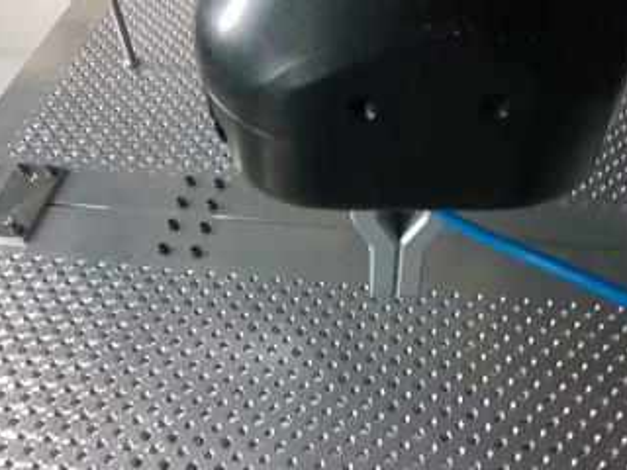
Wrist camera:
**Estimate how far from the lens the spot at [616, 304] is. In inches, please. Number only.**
19.7

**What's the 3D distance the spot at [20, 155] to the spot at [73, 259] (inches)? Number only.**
6.6

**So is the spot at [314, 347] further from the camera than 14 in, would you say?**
Yes.

